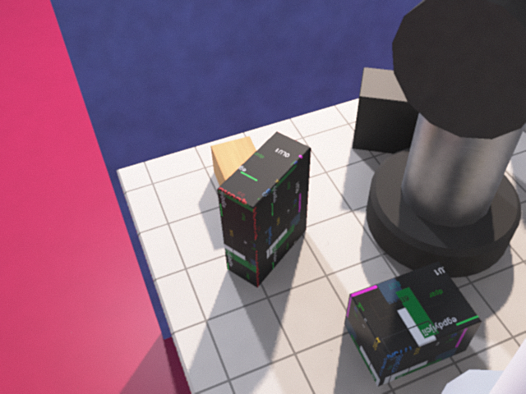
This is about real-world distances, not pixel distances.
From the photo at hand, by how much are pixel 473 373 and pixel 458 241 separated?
0.178 metres

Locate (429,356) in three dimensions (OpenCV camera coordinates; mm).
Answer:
(107, 103, 365)

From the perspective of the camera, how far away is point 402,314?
358mm

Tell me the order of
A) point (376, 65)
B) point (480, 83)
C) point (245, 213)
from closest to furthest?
1. point (480, 83)
2. point (245, 213)
3. point (376, 65)

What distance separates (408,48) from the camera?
31.7 cm

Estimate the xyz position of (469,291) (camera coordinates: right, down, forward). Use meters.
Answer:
(0.152, 0.070, 0.416)

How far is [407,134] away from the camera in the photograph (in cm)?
48.9

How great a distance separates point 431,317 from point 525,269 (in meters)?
0.119

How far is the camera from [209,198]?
1.577 feet

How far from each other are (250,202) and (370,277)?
128 mm

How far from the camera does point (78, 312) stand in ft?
4.567

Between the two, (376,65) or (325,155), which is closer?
(325,155)

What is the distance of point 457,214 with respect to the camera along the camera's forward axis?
401 mm

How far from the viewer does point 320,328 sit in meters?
0.399

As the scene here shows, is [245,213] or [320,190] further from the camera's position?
[320,190]

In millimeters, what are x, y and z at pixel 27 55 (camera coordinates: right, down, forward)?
(-872, -525, 2099)

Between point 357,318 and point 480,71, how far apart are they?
0.171m

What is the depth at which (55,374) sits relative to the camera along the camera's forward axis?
1.288 metres

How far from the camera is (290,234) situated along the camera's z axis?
428 mm

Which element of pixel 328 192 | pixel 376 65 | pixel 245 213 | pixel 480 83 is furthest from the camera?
pixel 376 65

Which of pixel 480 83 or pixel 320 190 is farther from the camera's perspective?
pixel 320 190

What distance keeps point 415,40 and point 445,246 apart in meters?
0.157

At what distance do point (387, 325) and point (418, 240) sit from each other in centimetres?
7.9
